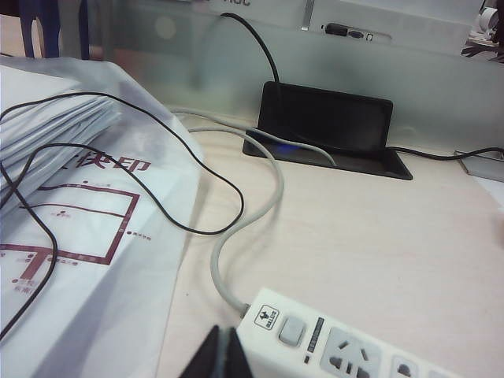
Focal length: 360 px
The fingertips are 14.9 centimeters off the table.
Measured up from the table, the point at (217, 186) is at 0.0 centimeters.
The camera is 23.2 centimeters above the table.
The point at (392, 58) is 14.2 centimeters above the table.
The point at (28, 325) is 2.5 centimeters above the table.
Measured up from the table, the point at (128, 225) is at 2.5 centimeters.
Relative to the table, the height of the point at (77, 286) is 2.5 centimeters.
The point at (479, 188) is 0.0 centimeters above the table.
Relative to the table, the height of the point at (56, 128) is 7.6 centimeters.
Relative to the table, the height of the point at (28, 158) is 6.7 centimeters.
